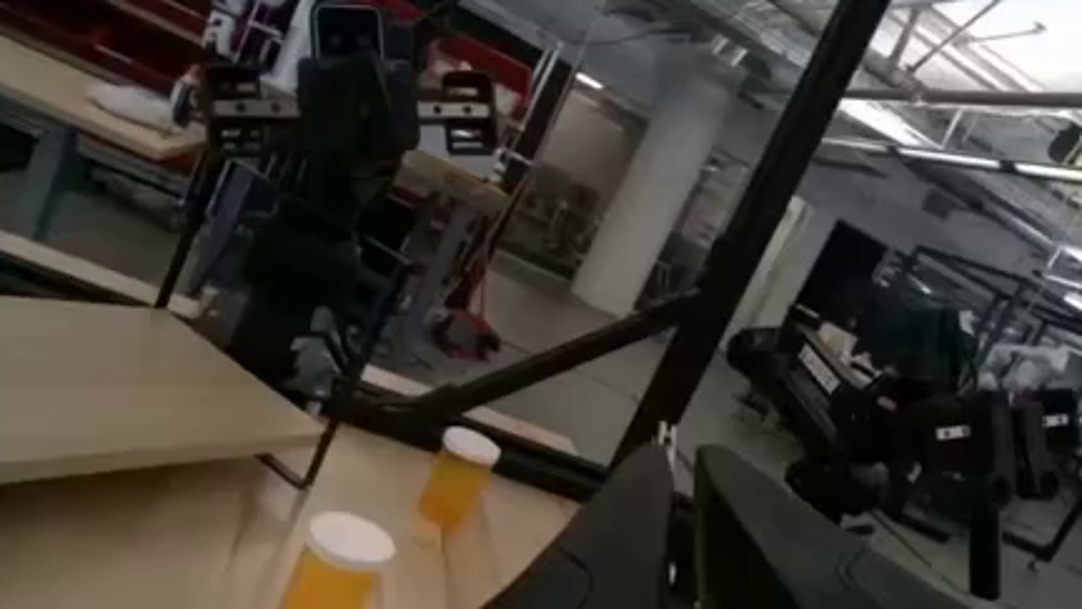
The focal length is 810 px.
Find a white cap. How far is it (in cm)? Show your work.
Position in the image: (346, 540)
Edges: (309, 537), (394, 544)
Apparent size = sqrt((394 - 309)**2 + (544 - 537)**2) = 85 px
True size ~ 4.4 cm
Distance = focal length * true size / apparent size = 810 * 4.4 / 85 = 41.9 cm
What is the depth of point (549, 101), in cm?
472.7
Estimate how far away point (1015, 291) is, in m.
4.912
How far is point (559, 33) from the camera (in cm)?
500.5
